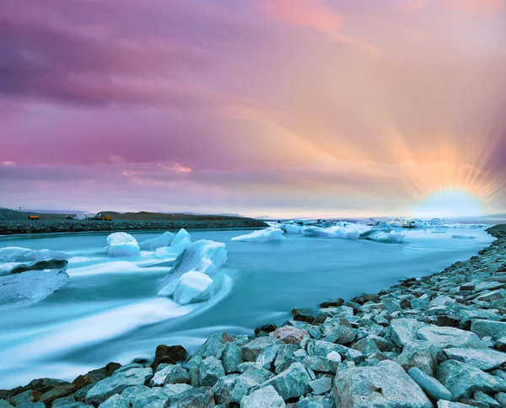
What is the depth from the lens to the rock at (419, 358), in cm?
225.6
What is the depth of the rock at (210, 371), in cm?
277.0
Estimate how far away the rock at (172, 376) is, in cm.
283.4
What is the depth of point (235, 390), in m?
2.361
